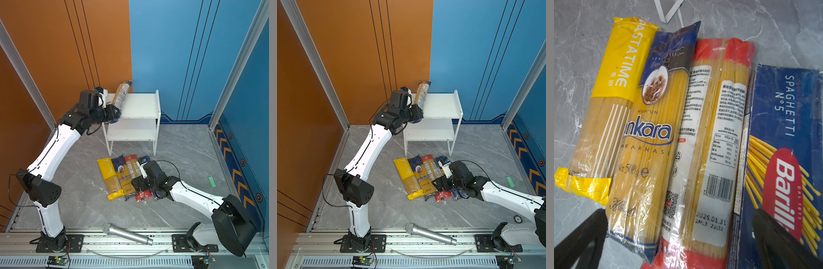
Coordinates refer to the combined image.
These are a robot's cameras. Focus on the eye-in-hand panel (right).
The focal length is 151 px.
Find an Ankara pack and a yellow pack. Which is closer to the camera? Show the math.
Ankara pack: at (651, 140), depth ≈ 17.1 cm
Yellow pack: at (609, 116), depth ≈ 19.5 cm
Depths: 17.1 < 19.5
Closer: Ankara pack
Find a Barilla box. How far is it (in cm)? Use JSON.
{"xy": [786, 130], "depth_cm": 14.8}
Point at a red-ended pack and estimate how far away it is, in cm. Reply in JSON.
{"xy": [716, 140], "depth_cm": 16.4}
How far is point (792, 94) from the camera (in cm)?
15.9
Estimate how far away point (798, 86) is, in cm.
16.3
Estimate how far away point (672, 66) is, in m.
0.193
